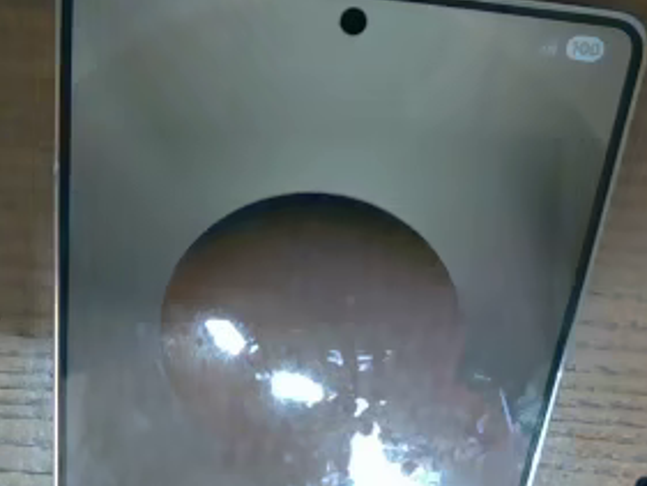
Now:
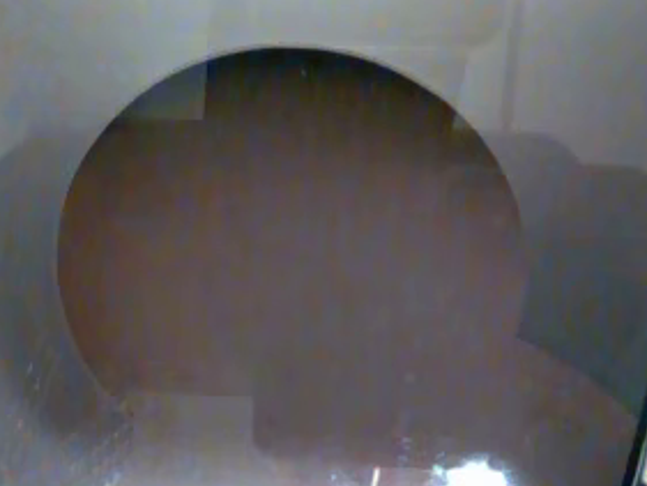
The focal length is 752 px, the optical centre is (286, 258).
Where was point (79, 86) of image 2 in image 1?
[190, 207]
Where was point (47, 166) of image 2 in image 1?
[162, 254]
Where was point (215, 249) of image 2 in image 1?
[262, 313]
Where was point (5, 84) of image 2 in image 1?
[144, 202]
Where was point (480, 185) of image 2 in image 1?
[432, 286]
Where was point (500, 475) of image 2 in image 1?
[435, 476]
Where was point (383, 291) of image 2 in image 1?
[367, 347]
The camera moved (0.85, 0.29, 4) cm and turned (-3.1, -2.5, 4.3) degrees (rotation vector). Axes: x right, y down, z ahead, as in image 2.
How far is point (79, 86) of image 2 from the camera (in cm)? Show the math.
Match in image 1: (190, 207)
Lens distortion: small
Corrected for the turn = (190, 207) rotated by (3.1, 2.5, -4.3) degrees = (218, 172)
Disparity in x = 218 - 79 = 139 px
Pixels from centre = 218 - 286 = -68 px
Depth = (focal length · move right - pixels from centre · move ahead) / disparity = (752 · 0.85 - (-68) · 4) / 139 = (639.2 - (-272)) / 139 = 911.2 / 139 = 6.6 cm
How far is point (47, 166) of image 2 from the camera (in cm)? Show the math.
Match in image 1: (162, 254)
Lens distortion: small
Corrected for the turn = (162, 254) rotated by (3.1, 2.5, -4.3) degrees = (194, 221)
Disparity in x = 194 - 47 = 147 px
Pixels from centre = 194 - 286 = -92 px
Depth = (focal length · move right - pixels from centre · move ahead) / disparity = (752 · 0.85 - (-92) · 4) / 147 = (639.2 - (-368)) / 147 = 1007.2 / 147 = 6.9 cm
